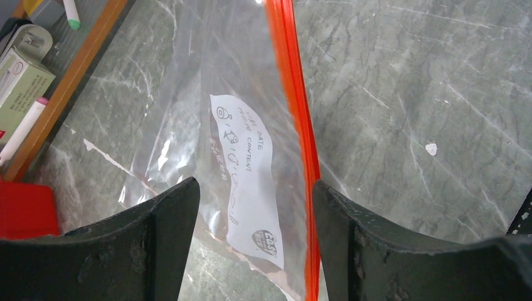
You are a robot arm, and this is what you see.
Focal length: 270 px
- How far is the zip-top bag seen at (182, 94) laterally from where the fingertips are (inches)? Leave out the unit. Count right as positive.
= -3.6
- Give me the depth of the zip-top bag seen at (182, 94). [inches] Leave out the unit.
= 12.4
